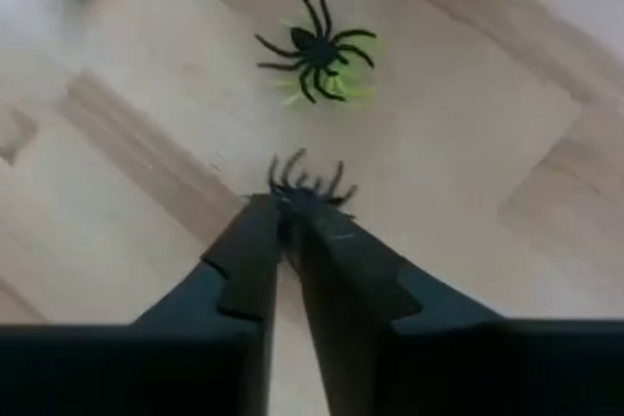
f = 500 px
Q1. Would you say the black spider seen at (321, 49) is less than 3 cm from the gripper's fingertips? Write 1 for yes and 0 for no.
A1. 0

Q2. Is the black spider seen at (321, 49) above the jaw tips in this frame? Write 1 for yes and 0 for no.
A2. 1

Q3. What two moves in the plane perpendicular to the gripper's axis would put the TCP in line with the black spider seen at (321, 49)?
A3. right 1.1 cm / up 2.8 cm

